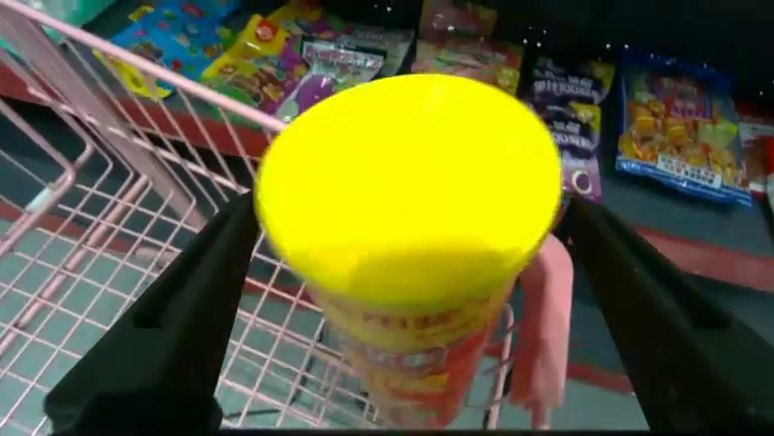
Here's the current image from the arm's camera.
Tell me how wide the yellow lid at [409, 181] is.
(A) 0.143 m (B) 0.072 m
B
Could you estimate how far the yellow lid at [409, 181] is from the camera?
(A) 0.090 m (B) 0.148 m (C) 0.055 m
A
